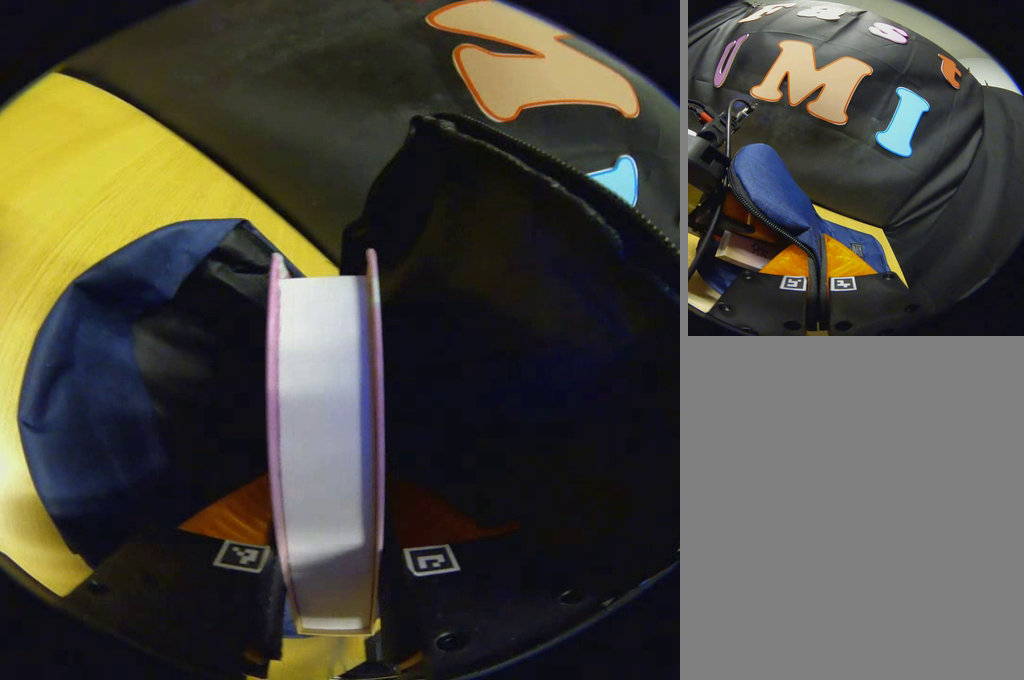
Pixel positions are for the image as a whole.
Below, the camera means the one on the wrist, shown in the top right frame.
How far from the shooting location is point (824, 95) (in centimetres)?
44.9

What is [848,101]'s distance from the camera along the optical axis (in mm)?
475

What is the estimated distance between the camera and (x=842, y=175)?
0.559 m

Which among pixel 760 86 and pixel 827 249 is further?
pixel 760 86

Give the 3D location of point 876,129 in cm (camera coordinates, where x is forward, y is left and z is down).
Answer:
(52.9, -8.0, -15.8)

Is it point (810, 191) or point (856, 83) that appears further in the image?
point (810, 191)

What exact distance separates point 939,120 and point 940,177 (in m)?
0.292

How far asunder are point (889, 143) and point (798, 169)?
1.204 feet

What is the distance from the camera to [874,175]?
58.0 cm

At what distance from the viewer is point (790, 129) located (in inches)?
18.57

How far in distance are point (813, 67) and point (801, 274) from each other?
1.933 feet

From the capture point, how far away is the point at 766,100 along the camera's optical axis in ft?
1.358

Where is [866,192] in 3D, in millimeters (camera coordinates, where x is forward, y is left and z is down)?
(598, -43, 114)

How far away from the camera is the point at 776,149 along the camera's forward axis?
48.7 cm

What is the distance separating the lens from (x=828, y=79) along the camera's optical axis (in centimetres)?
42.5

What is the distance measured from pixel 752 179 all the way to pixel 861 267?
0.109m

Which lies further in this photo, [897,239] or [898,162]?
[897,239]
